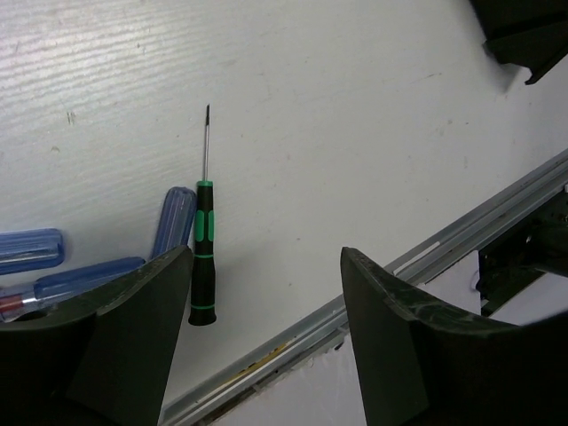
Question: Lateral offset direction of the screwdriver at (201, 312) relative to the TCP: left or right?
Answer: left

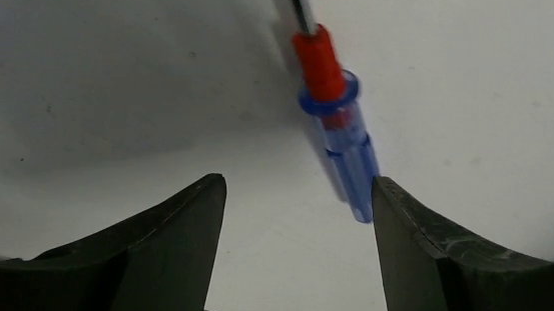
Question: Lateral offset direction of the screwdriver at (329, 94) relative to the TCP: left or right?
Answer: right

